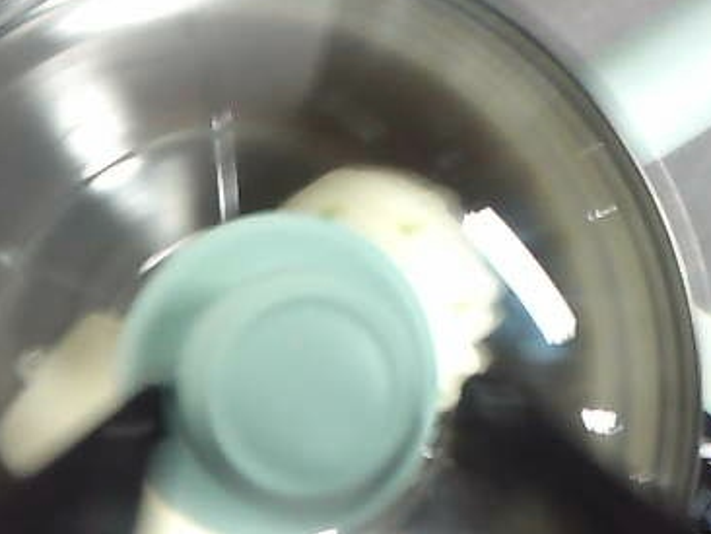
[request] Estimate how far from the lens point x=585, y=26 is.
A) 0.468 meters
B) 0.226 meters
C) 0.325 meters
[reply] C) 0.325 meters
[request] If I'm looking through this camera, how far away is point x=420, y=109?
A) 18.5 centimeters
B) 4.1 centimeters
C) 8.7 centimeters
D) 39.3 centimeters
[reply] A) 18.5 centimeters
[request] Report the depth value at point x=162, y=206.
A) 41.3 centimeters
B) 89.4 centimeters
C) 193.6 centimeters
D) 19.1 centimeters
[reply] D) 19.1 centimeters
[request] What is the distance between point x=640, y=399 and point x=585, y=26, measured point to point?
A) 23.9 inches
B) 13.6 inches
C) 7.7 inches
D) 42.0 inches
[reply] C) 7.7 inches
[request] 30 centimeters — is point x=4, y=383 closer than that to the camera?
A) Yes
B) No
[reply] A) Yes
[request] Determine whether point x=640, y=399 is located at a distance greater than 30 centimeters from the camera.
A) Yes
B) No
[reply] B) No
